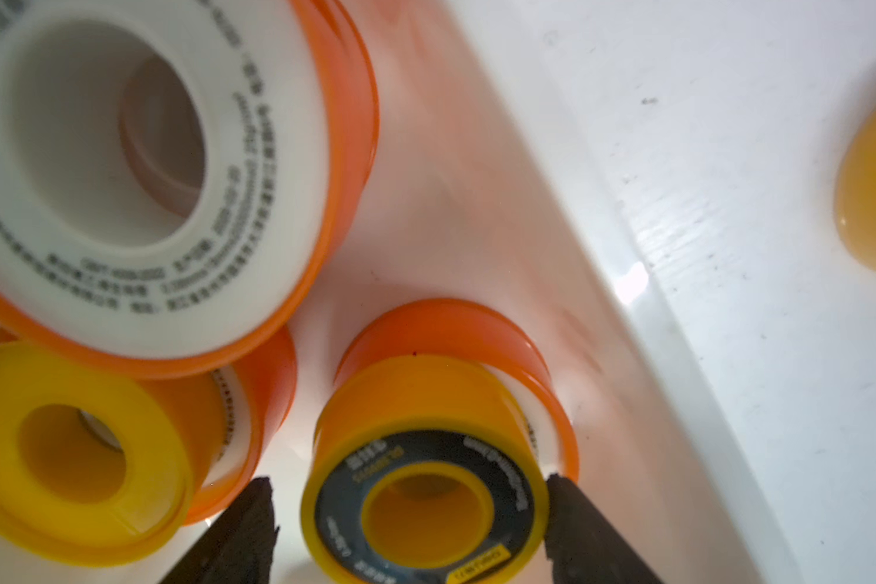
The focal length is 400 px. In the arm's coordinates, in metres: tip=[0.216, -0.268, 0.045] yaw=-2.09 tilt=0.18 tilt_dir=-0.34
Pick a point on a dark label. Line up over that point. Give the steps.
Dark label: pixel (425, 512)
Going straight down, the gripper lands at: (421, 497)
Offset right in the image ≈ 0.001 m
Offset up in the image ≈ -0.003 m
Image right, in the arm's axes = (cos(yaw), sin(yaw)) = (cos(-2.09), sin(-2.09)) = (-0.496, -0.868)
Image up, in the arm's axes = (-sin(yaw), cos(yaw)) = (0.868, -0.496)
Move = offset right × image right + offset up × image up = 0.001 × (-0.496, -0.868) + (-0.003) × (0.868, -0.496) = (-0.003, 0.001) m
Target = tip + move = (0.216, -0.268) + (-0.003, 0.001) = (0.213, -0.267) m
Length of the move = √((-0.003)² + 0.001²) = 0.003 m
Lined up before moving (within 0.02 m)? 0.003 < 0.02, so yes
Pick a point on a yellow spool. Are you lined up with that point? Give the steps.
Yellow spool: pixel (58, 458)
Going straight down, the gripper lands at: (421, 497)
Offset right in the image ≈ -0.088 m
Offset up in the image ≈ 0.009 m
Image right, in the arm's axes = (cos(yaw), sin(yaw)) = (cos(-2.09), sin(-2.09)) = (-0.496, -0.868)
Image up, in the arm's axes = (-sin(yaw), cos(yaw)) = (0.868, -0.496)
Move = offset right × image right + offset up × image up = -0.088 × (-0.496, -0.868) + 0.009 × (0.868, -0.496) = (0.051, 0.072) m
Target = tip + move = (0.216, -0.268) + (0.051, 0.072) = (0.267, -0.196) m
Length of the move = √(0.051² + 0.072²) = 0.088 m
Lined up (within 0.02 m)? 0.088 ≥ 0.02, so no
